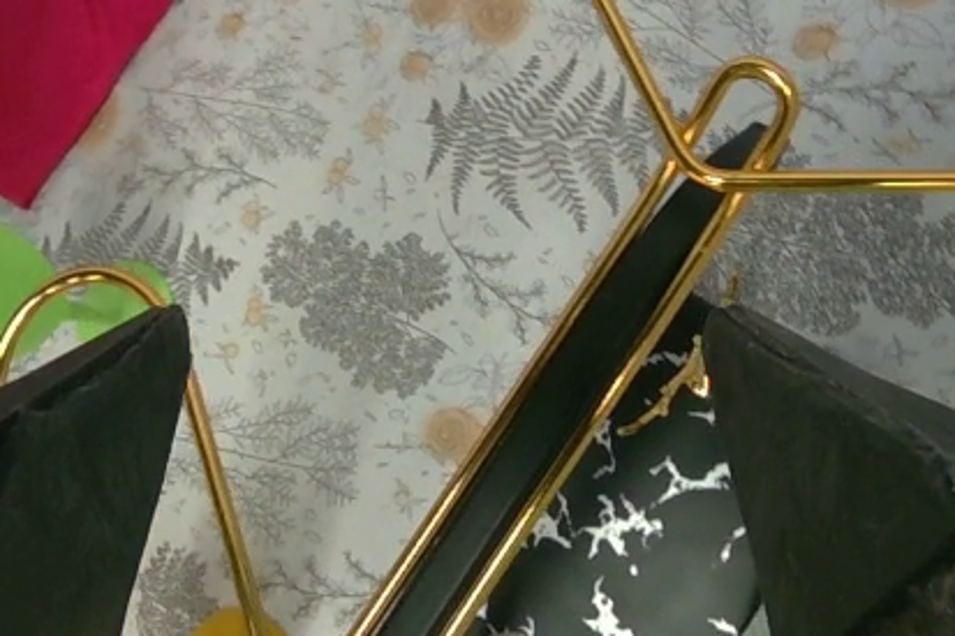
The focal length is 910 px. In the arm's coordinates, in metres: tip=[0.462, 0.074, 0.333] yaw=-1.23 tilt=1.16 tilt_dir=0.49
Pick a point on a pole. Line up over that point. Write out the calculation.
Pole: pixel (565, 424)
Where the gripper would land: (529, 347)
Offset right in the image ≈ 0.007 m
Offset up in the image ≈ -0.015 m
Image right, in the arm's axes = (cos(yaw), sin(yaw)) = (cos(-1.23), sin(-1.23)) = (0.334, -0.942)
Image up, in the arm's axes = (-sin(yaw), cos(yaw)) = (0.942, 0.334)
Move = offset right × image right + offset up × image up = 0.007 × (0.334, -0.942) + (-0.015) × (0.942, 0.334) = (-0.012, -0.012) m
New position = tip + move = (0.462, 0.074) + (-0.012, -0.012) = (0.450, 0.062) m
Distance to move = √((-0.012)² + (-0.012)²) = 0.017 m
Lined up already (within 0.02 m)? 0.017 < 0.02, so yes
